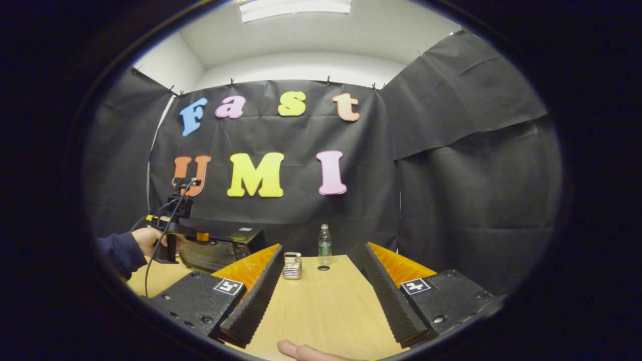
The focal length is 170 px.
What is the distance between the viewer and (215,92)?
0.86m

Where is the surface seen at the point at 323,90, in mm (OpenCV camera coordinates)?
(15, -853, 1081)

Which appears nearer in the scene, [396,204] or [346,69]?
[396,204]

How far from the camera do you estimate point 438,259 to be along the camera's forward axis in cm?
58.0

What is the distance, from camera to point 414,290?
57mm

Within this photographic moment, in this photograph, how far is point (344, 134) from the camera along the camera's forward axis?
41.07 inches

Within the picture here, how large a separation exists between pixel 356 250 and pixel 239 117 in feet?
4.26

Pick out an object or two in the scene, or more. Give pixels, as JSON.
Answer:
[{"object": "dark sleeve", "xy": [118, 252]}, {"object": "small glass jar", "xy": [292, 265]}]

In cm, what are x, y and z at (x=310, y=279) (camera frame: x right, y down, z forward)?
(-4.9, 44.9, 56.0)

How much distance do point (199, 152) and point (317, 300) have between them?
1.14 metres

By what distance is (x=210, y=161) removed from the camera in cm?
84.6

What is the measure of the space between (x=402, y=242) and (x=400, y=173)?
54.1 cm

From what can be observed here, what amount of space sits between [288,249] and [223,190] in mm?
575

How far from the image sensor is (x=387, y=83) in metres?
1.01

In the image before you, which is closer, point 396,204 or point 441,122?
point 441,122

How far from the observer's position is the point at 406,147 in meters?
0.91

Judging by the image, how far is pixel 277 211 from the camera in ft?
2.97

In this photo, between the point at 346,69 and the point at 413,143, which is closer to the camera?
the point at 413,143
